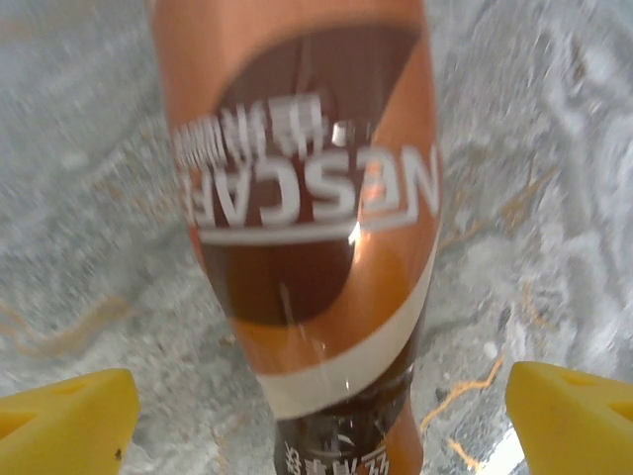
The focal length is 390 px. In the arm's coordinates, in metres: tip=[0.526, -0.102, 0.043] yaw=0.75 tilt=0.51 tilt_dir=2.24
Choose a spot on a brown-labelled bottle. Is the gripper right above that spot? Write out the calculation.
Brown-labelled bottle: at (300, 101)
Where the gripper would land: (322, 384)
Gap right in the picture ≈ -0.004 m
Gap up in the picture ≈ 0.053 m
Picture right, in the arm's axes = (cos(yaw), sin(yaw)) = (cos(0.75), sin(0.75)) = (0.732, 0.682)
Picture up, in the arm's axes = (-sin(yaw), cos(yaw)) = (-0.682, 0.732)
Move = gap right × picture right + gap up × picture up = -0.004 × (0.732, 0.682) + 0.053 × (-0.682, 0.732) = (-0.039, 0.036) m
New position = tip + move = (0.526, -0.102) + (-0.039, 0.036) = (0.487, -0.066) m
Distance to move = √((-0.039)² + 0.036²) = 0.053 m
Lined up (within 0.02 m)? 0.053 ≥ 0.02, so no
